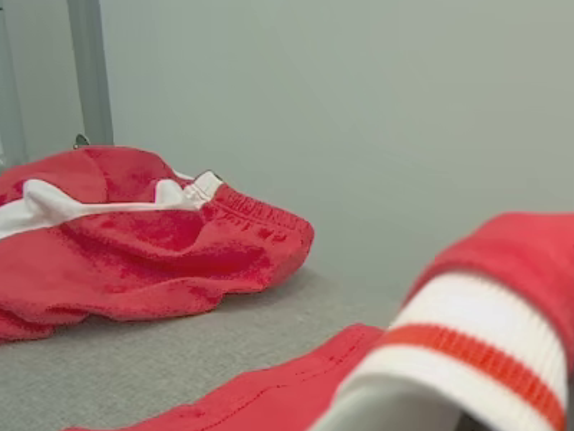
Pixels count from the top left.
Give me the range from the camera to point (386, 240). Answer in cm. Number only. 76.6
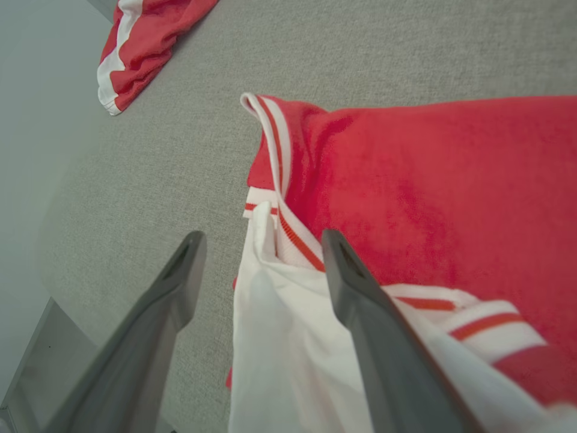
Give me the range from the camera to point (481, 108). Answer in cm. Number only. 13.7
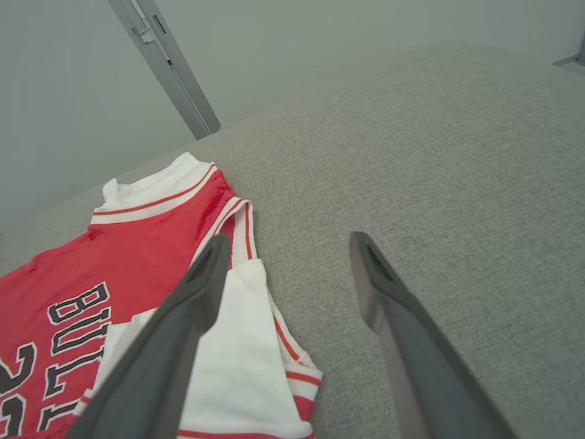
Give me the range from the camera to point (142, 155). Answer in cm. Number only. 69.6
